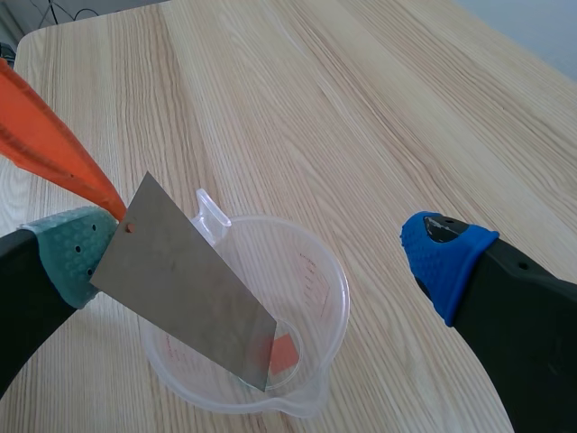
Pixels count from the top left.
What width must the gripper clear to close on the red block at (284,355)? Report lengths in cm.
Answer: approx. 1.7 centimetres
